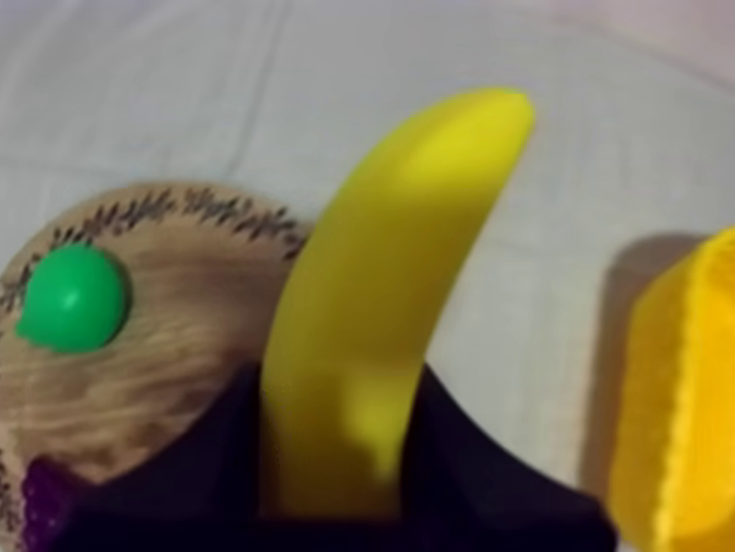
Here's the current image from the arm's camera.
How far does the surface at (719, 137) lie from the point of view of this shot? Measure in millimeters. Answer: 412
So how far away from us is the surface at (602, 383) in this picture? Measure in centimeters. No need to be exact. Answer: 36
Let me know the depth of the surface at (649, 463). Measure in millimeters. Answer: 272
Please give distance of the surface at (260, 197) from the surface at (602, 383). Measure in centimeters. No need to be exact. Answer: 26
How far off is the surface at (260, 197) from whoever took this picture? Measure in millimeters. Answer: 357
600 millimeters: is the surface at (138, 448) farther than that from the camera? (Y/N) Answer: N.
